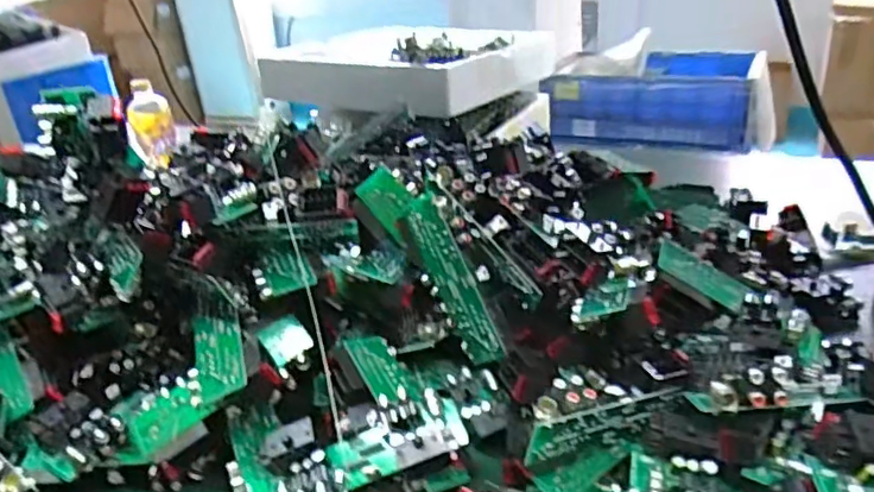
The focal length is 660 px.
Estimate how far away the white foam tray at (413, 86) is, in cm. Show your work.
Endpoints: (257, 60), (550, 73)
True size ≈ 47.3 cm
Size in the image = √((550 - 257)² + (73 - 60)²) = 293 px
Depth = focal length × true size / size in the image = 660 × 47.3 / 293 = 106.5 cm
